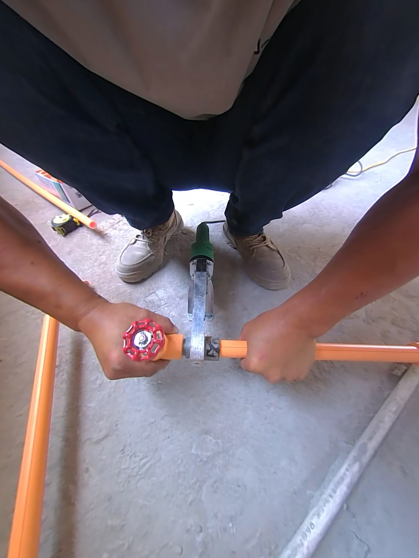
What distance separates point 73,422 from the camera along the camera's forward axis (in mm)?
315

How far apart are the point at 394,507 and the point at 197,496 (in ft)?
0.858

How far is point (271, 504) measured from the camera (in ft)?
0.840

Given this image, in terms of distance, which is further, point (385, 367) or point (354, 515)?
point (385, 367)

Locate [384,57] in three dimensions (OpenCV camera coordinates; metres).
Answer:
(0.117, -0.148, 0.127)

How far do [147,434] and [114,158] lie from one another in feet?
1.333

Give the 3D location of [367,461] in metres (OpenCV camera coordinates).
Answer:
(0.222, 0.257, 0.268)

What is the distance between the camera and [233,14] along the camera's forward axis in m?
0.129

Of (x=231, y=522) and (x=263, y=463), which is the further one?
(x=263, y=463)

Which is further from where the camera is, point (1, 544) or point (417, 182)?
point (1, 544)

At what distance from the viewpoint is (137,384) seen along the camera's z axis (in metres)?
0.352

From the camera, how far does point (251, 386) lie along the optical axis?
13.72 inches

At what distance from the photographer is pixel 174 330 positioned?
29.5 cm

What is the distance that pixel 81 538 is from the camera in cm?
23.7

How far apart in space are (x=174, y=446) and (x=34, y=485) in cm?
17.0

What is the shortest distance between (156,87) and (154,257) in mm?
383

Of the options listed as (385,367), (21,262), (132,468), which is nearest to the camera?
(21,262)

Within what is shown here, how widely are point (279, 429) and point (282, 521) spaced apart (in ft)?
0.312

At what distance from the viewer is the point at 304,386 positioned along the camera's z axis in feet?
1.147

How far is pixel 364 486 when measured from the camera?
265mm

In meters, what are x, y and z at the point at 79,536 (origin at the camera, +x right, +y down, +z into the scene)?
(-0.163, 0.323, 0.238)

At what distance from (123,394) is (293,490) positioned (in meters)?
0.294

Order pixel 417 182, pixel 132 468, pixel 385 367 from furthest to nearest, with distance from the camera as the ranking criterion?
pixel 385 367 → pixel 132 468 → pixel 417 182
